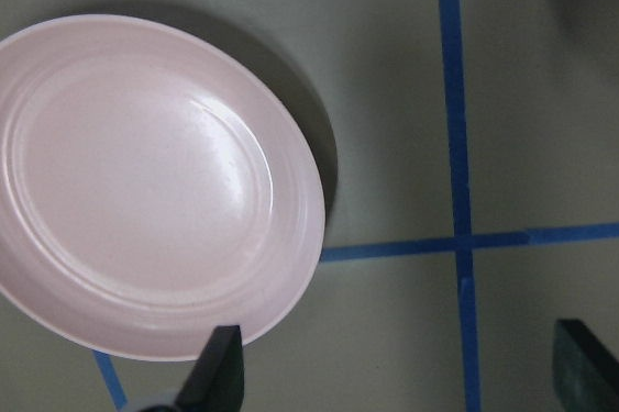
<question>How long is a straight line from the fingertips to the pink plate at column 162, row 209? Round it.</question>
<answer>Around 7 inches to the pink plate at column 162, row 209.</answer>
